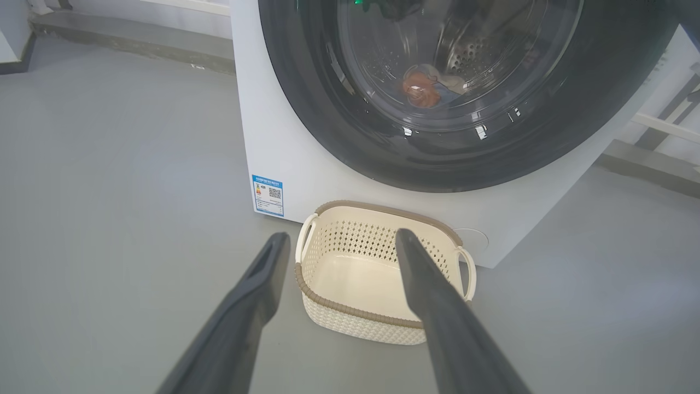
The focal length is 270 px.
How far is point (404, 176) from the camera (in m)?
0.408
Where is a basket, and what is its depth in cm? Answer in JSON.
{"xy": [346, 267], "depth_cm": 55.5}
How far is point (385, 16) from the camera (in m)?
0.341
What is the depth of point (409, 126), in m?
0.414
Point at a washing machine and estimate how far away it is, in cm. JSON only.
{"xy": [465, 71], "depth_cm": 37.1}
